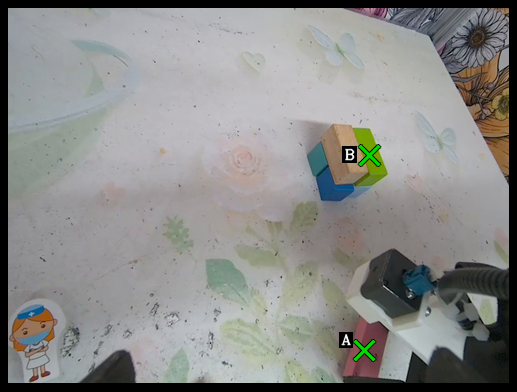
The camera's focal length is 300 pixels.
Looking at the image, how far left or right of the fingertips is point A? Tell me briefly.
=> 8.2cm to the right or so.
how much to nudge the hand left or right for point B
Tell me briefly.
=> Approximately 10.5cm to the right.
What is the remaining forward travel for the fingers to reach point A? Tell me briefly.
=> Roughly 14.0cm ahead of the tips.
